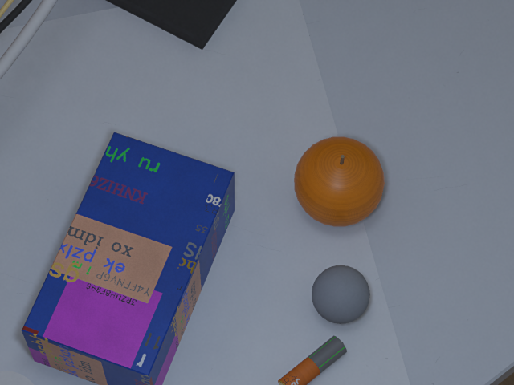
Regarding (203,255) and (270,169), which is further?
(270,169)

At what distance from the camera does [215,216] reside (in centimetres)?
95.5

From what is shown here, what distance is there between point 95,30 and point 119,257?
0.224 meters

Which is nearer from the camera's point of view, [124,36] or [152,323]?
[152,323]

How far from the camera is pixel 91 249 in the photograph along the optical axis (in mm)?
943

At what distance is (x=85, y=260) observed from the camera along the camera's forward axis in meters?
0.940

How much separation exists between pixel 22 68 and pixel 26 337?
23.7cm

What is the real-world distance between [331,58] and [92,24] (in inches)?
7.20

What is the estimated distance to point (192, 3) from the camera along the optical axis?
108.2cm

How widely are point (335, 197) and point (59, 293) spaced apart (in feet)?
0.645

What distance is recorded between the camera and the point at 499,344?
0.985 meters

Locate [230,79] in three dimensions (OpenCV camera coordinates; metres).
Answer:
(-0.019, -0.084, 1.071)

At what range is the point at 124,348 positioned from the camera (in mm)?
915

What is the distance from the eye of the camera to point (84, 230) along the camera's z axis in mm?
949

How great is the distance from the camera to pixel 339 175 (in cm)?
97.4

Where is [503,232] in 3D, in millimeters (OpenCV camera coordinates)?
(175, 28, 1021)

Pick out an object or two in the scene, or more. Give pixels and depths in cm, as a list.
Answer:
- battery (315, 363): 96.3 cm
